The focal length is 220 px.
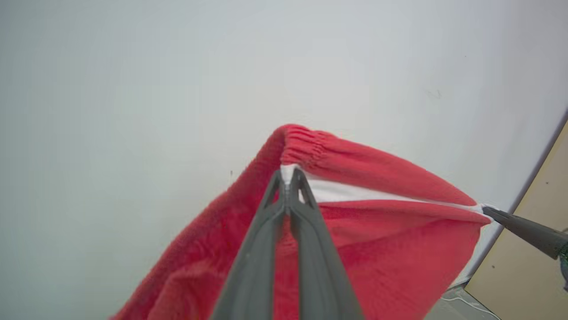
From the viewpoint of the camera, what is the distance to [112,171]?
263 mm

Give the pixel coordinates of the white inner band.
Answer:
(345, 192)

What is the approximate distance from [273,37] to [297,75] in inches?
2.31

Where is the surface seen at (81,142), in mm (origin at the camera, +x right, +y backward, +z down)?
(-230, -241, -13)

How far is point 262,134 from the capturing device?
0.317 m

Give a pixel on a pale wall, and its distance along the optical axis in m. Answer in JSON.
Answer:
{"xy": [132, 88], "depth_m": 0.241}

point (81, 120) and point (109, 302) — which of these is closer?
point (81, 120)

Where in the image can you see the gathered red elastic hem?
(306, 144)

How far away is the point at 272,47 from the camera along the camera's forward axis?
277 millimetres

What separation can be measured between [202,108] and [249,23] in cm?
11.9

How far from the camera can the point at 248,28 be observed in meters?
0.259

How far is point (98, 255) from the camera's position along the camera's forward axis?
292 millimetres

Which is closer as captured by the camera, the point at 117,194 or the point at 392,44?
the point at 117,194

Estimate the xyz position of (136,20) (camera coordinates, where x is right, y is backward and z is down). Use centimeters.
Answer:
(-15.3, -22.0, -14.0)

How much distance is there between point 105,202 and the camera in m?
0.272

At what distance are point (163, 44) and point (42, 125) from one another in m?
0.157

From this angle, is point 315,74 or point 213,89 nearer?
point 213,89

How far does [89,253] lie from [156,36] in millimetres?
300

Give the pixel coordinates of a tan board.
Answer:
(532,275)

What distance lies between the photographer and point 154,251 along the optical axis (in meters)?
0.321

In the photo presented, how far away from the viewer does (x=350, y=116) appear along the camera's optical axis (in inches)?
15.88
